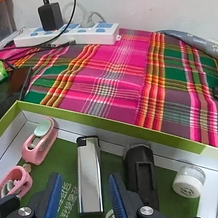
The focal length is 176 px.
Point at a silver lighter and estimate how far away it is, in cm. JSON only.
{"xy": [89, 173], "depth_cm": 15.1}
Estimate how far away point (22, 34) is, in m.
0.384
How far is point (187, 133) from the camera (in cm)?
17.4
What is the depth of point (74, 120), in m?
0.173
